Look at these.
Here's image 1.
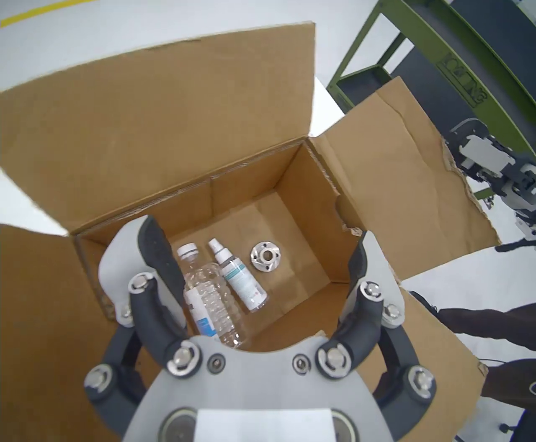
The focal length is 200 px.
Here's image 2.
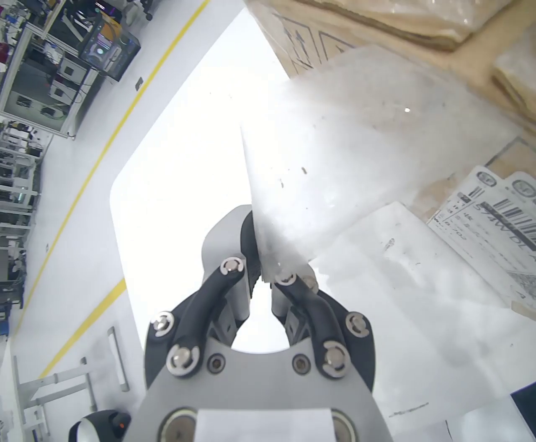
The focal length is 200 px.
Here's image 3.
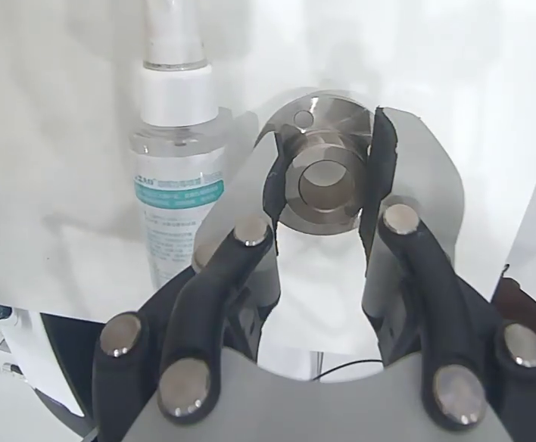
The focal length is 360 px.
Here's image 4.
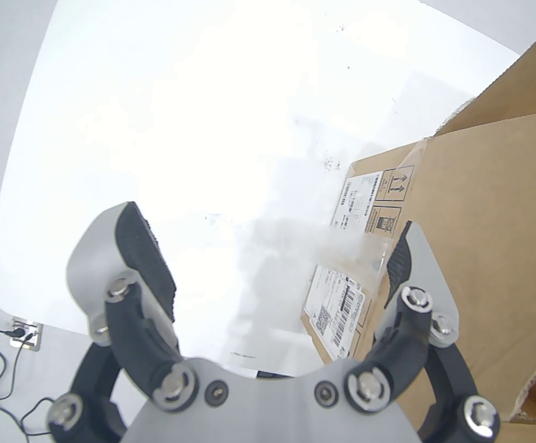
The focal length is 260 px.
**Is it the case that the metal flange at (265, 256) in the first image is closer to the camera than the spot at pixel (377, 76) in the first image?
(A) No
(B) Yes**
B

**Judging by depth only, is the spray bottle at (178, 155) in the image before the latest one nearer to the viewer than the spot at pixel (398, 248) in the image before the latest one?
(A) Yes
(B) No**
B

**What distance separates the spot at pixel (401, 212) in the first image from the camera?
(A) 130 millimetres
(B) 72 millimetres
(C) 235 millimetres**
C

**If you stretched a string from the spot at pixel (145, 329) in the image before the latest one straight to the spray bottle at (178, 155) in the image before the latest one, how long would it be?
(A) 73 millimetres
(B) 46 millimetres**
A

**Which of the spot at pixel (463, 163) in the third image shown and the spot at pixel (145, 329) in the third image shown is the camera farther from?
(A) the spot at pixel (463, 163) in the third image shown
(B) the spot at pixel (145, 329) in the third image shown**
A

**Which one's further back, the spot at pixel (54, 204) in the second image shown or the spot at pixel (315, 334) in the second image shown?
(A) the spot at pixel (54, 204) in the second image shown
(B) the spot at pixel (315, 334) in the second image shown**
A

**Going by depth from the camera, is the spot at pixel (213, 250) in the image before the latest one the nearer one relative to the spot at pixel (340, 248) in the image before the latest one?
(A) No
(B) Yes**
B

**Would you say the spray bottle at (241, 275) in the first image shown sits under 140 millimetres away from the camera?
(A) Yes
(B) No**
B

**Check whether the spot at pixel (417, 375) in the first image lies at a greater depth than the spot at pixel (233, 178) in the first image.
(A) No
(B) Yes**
A

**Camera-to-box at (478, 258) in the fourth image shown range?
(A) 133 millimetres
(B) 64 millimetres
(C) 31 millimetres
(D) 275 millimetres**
A

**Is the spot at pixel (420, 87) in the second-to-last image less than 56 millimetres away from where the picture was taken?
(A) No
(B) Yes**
A

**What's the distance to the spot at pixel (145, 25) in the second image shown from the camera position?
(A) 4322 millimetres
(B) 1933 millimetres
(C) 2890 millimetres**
B

